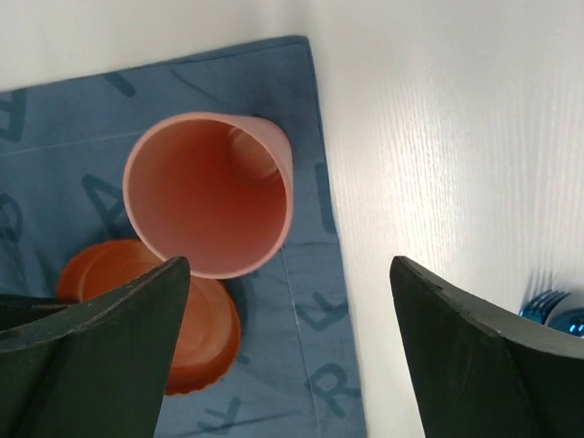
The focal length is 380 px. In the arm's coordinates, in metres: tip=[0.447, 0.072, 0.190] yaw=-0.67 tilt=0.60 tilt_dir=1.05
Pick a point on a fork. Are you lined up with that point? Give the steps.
Fork: pixel (540, 306)
Going straight down, the gripper lands at: (311, 176)
Offset right in the image ≈ 0.204 m
Offset up in the image ≈ -0.110 m
Image right, in the arm's axes = (cos(yaw), sin(yaw)) = (cos(-0.67), sin(-0.67)) = (0.784, -0.621)
Image up, in the arm's axes = (-sin(yaw), cos(yaw)) = (0.621, 0.784)
Move = offset right · image right + offset up · image up = 0.204 · (0.784, -0.621) + (-0.110) · (0.621, 0.784) = (0.092, -0.213) m
Target = tip + move = (0.447, 0.072) + (0.092, -0.213) = (0.539, -0.141) m
Distance to move = √(0.092² + (-0.213)²) = 0.232 m
Lined up (within 0.02 m)? 0.232 ≥ 0.02, so no
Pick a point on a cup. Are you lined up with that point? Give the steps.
Cup: pixel (208, 195)
Going straight down, the gripper lands at: (311, 176)
Offset right in the image ≈ -0.070 m
Offset up in the image ≈ -0.004 m
Image right, in the arm's axes = (cos(yaw), sin(yaw)) = (cos(-0.67), sin(-0.67)) = (0.784, -0.621)
Image up, in the arm's axes = (-sin(yaw), cos(yaw)) = (0.621, 0.784)
Move = offset right · image right + offset up · image up = -0.070 · (0.784, -0.621) + (-0.004) · (0.621, 0.784) = (-0.057, 0.040) m
Target = tip + move = (0.447, 0.072) + (-0.057, 0.040) = (0.390, 0.112) m
Distance to move = √((-0.057)² + 0.040²) = 0.070 m
Lined up (within 0.02 m)? 0.070 ≥ 0.02, so no
